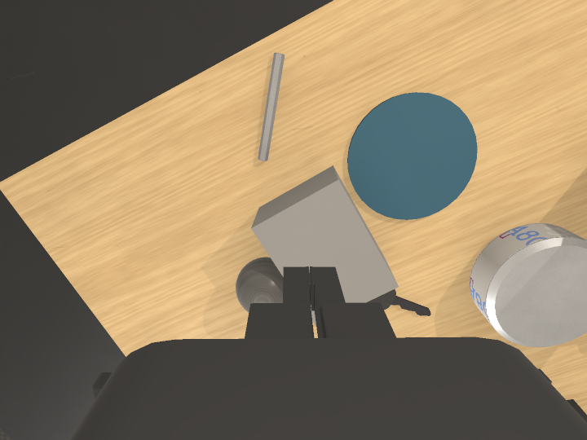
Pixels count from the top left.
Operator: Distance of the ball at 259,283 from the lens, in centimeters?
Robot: 24.7 cm
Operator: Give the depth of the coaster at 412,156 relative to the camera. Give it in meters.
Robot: 0.251 m
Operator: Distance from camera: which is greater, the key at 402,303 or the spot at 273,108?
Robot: The key at 402,303
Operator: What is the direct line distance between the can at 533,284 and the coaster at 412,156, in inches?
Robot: 4.6 in
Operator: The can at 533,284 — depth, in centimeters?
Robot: 24.6 cm
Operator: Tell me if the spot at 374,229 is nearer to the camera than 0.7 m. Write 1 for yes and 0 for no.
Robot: 1
